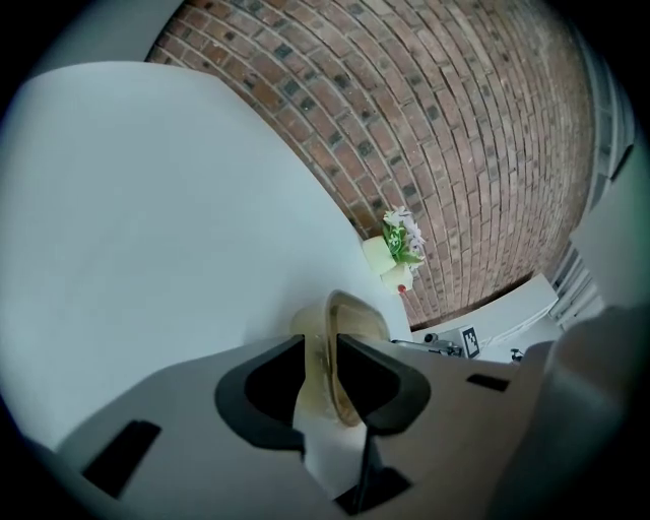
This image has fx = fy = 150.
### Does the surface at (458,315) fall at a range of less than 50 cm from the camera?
No.

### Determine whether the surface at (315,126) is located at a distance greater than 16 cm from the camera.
Yes.

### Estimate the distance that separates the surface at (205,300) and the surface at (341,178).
Approximately 46.4 cm.

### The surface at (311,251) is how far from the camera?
Approximately 24.7 cm.

